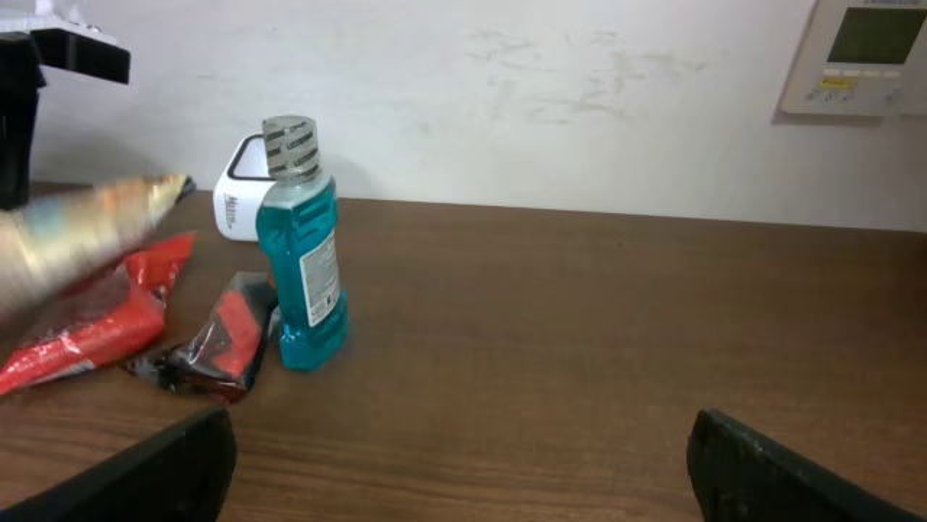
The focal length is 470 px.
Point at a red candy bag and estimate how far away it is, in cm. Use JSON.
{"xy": [102, 324], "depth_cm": 32.2}
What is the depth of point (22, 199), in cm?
30.7
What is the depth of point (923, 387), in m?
0.356
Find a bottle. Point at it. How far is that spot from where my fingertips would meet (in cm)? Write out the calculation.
Where the fingertips would meet: pixel (458, 432), depth ≈ 9.5 cm
Bottle: pixel (297, 215), depth ≈ 28.7 cm
Forward = object depth - fingertip depth = 28.7 - 9.5 = 19.2 cm
Right of the fingertips ≈ -9.8 cm
Down from the fingertips ≈ -6.2 cm
Straight-line distance = √(forward² + right² + down²) = √(19.2² + (-9.8)² + (-6.2)²) = 22.4 cm
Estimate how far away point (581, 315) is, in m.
0.421
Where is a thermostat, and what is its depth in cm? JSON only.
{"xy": [858, 77], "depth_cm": 51.8}
